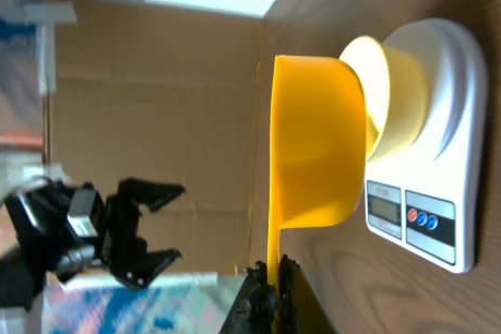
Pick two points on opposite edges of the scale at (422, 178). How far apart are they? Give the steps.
Physical size ≈ 21.5 cm
Edges: (416, 254), (434, 19)
Apparent size = √((434 - 416)² + (254 - 19)²) = 236 px
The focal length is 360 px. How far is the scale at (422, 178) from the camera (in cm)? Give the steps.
Depth = focal length · physical size / apparent size = 360 · 21.5 / 236 = 32.8 cm
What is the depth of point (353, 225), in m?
0.496
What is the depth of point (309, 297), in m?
0.075
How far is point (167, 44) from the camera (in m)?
1.033
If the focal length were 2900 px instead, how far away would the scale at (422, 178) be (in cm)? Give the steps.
Depth = focal length · physical size / apparent size = 2900 · 21.5 / 236 = 264.2 cm
